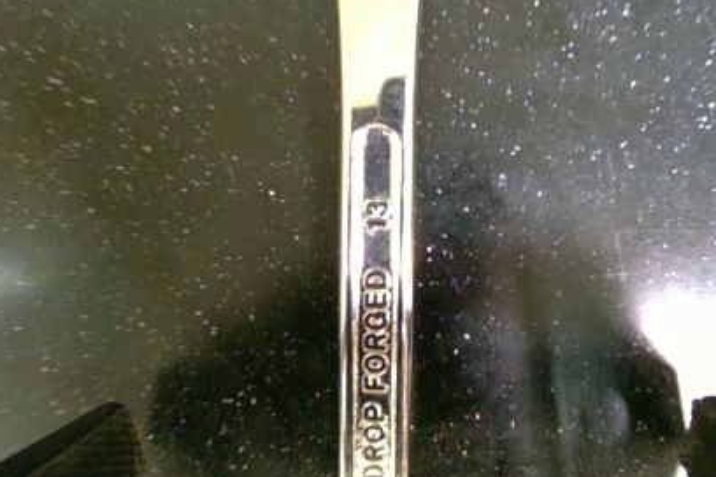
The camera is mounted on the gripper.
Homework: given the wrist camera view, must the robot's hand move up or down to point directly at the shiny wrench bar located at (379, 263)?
Up

